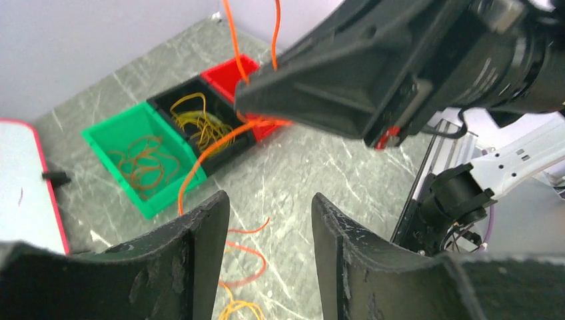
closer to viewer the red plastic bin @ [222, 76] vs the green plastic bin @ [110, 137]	green plastic bin
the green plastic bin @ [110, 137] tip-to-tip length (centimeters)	18
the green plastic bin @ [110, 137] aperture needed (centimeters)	12
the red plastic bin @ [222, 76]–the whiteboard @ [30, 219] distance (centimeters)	42
